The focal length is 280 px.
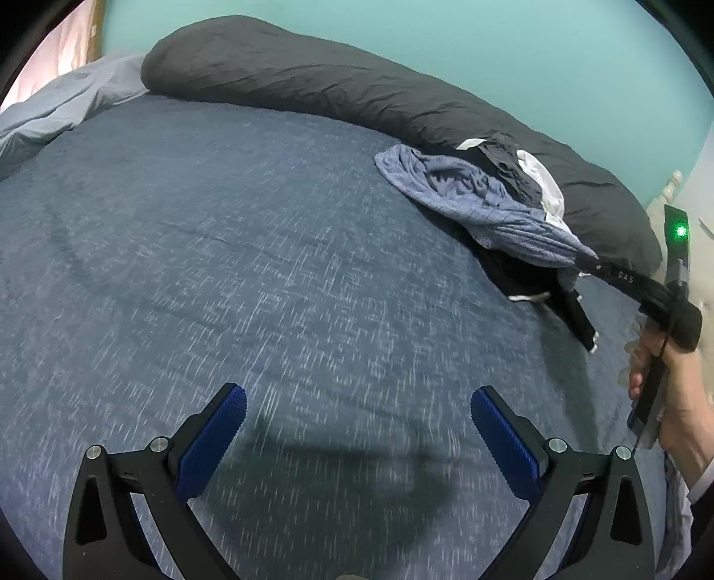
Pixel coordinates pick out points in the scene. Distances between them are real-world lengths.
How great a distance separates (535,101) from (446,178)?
62.2 centimetres

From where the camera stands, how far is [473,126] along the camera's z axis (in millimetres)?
489

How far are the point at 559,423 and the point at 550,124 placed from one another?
906mm

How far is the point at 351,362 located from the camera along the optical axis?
0.690ft

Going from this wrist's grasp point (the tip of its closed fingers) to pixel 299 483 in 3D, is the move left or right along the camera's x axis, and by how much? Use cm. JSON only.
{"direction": "left", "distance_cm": 3.7}

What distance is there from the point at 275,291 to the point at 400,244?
0.16m

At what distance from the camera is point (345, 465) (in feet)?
0.53

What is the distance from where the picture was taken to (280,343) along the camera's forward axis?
0.657 ft

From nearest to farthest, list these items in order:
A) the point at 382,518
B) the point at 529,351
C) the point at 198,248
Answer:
1. the point at 382,518
2. the point at 198,248
3. the point at 529,351

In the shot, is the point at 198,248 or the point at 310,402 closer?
the point at 310,402

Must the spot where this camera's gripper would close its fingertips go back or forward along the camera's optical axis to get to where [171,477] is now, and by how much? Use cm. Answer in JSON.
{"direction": "back", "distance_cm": 7.9}

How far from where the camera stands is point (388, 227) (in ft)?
1.10

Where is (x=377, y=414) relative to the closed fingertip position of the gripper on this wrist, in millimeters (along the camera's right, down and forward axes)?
(14, 45, 60)

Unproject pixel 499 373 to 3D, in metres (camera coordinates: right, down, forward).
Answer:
(0.147, 0.071, 0.255)

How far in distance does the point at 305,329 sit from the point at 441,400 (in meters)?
0.13

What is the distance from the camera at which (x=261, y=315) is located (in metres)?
0.21

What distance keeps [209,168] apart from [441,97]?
0.52m

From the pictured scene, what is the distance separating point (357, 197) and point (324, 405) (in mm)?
276

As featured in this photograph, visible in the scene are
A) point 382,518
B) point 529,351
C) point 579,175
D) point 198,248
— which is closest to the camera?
point 382,518

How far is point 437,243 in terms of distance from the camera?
35.4 cm

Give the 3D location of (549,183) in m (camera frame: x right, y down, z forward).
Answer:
(0.457, -0.292, 0.495)

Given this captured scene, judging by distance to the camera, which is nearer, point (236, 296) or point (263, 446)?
point (263, 446)

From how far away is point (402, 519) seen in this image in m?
0.15

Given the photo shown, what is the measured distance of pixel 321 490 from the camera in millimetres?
146

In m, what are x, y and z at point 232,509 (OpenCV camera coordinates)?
(-0.076, 0.124, 0.120)

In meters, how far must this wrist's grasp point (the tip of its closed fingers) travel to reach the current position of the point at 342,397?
0.07

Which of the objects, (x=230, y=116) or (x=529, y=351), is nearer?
(x=529, y=351)
